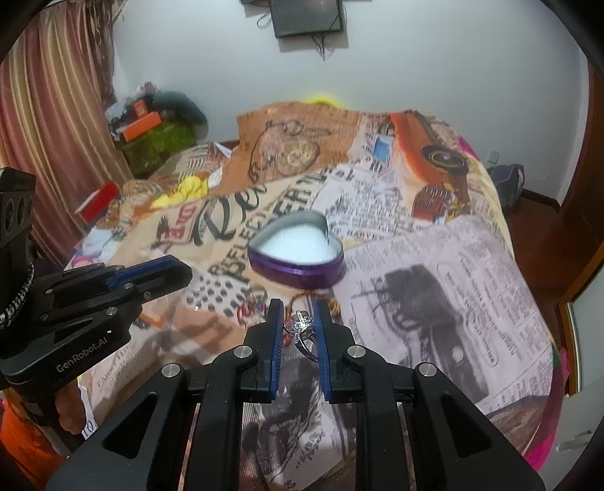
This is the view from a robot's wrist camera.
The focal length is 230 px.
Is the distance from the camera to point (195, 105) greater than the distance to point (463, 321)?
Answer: yes
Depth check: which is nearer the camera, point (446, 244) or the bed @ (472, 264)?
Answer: the bed @ (472, 264)
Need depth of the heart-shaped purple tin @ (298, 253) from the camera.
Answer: roughly 245 millimeters
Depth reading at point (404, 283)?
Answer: roughly 222 millimeters
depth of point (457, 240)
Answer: roughly 249 millimeters
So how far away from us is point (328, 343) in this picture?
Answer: roughly 84 millimeters
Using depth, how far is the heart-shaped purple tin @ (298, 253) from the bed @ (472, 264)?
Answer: roughly 206 millimeters
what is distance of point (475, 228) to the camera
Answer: roughly 258 millimeters
